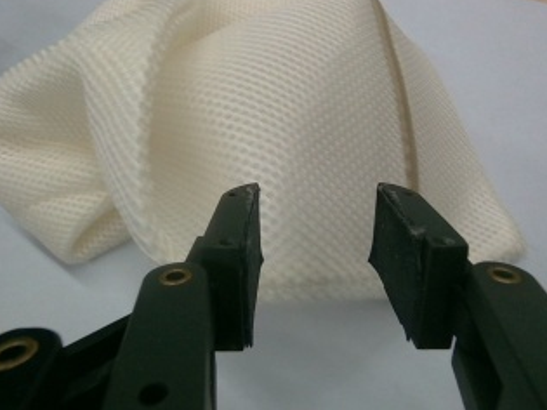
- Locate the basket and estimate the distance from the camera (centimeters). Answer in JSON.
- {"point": null, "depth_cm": null}
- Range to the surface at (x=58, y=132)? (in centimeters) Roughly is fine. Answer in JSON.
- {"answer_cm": 22}
